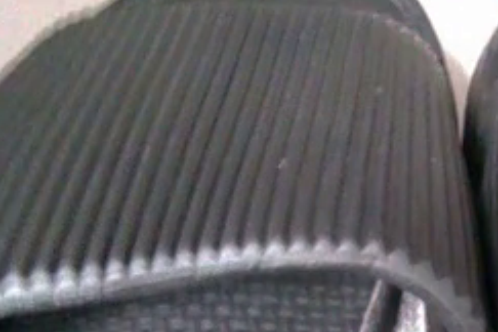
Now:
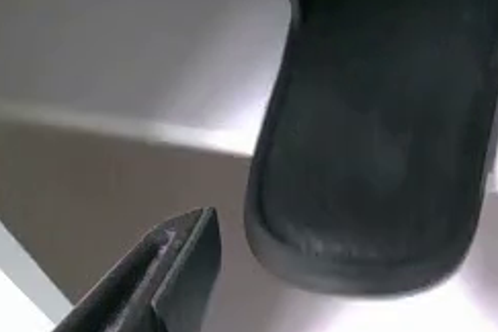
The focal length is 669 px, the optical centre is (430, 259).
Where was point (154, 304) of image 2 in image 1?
on the gripper
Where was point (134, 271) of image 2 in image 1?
on the gripper
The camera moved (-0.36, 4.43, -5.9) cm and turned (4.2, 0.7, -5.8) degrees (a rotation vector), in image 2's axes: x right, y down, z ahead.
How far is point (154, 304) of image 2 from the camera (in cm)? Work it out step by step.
Same point in image 1: it moves with the camera, so can't triangulate
Depth: about 9.9 cm
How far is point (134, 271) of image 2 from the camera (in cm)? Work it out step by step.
Same point in image 1: it moves with the camera, so can't triangulate
Depth: about 10.2 cm
